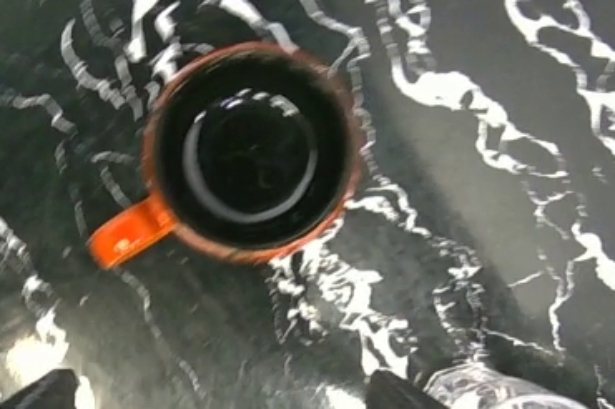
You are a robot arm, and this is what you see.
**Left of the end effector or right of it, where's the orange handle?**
Left

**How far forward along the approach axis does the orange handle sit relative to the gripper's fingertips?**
Roughly 9.4 cm

